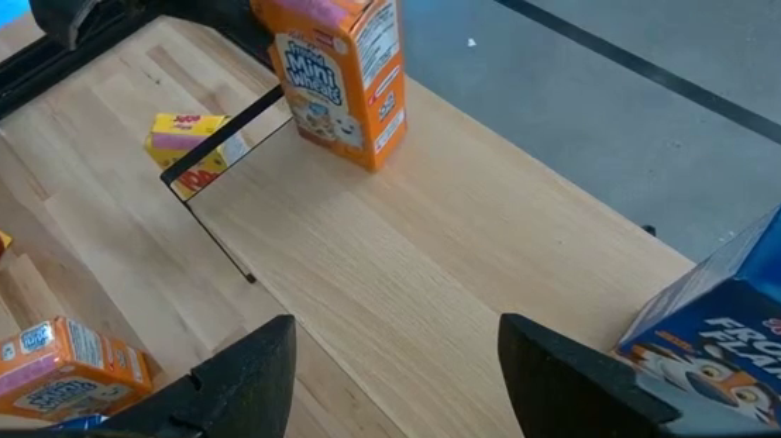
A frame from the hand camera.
- fingers-to-orange box near 337,47 vertical offset, gripper frame (cm): up 7
- left-right and up-down from the gripper's centerline to the blue cereal box near 712,337 (cm): right 13, then down 4
- the orange box near 337,47 lateral offset from jaws (cm): left 2
- the orange box near 337,47 forward offset from fingertips along the approach axis (cm): 15
